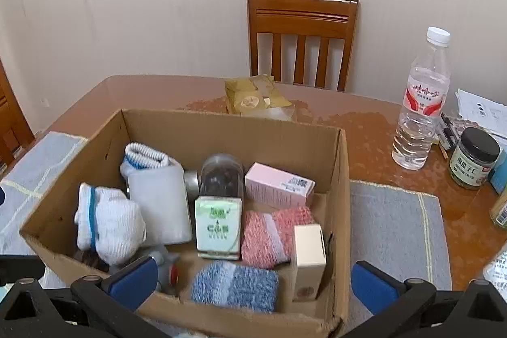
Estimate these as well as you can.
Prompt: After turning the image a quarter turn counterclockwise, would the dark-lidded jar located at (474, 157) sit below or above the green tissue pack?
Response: Above

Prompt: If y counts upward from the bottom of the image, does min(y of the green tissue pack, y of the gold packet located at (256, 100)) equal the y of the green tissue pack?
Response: Yes

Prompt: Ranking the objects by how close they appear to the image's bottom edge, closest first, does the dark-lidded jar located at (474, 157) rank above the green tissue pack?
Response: No

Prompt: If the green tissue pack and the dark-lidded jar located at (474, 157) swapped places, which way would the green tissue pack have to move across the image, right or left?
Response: Right

